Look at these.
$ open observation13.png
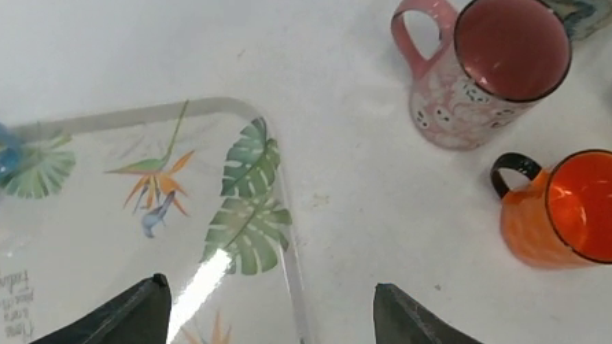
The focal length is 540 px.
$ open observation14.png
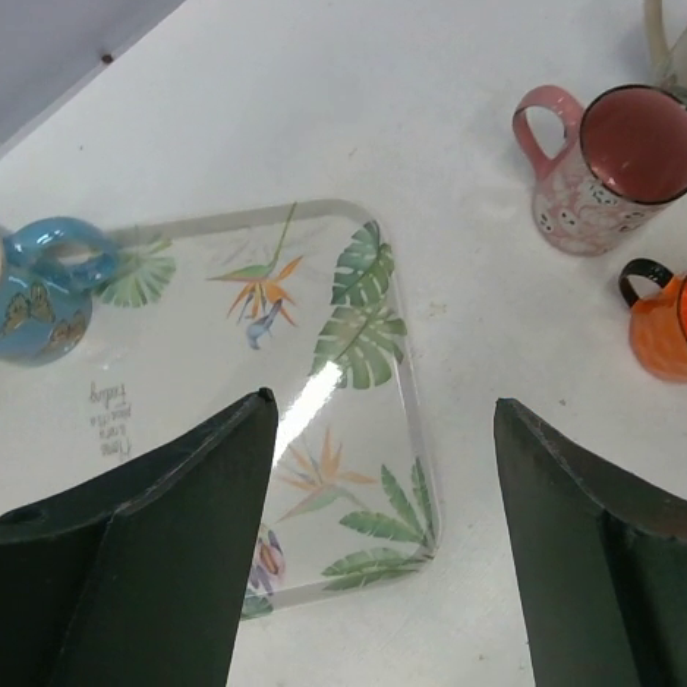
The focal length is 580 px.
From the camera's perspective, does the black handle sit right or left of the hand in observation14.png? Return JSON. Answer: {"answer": "right"}
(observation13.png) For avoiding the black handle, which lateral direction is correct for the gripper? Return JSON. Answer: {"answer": "left"}
